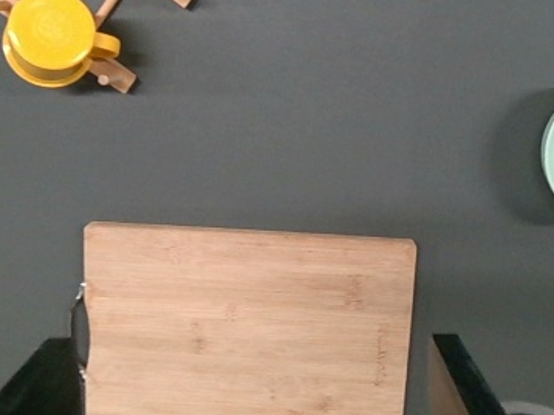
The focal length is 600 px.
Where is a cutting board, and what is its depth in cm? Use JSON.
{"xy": [260, 342], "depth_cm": 60.8}
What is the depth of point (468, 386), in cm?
12.1
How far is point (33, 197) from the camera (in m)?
0.605
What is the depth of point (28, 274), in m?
0.617
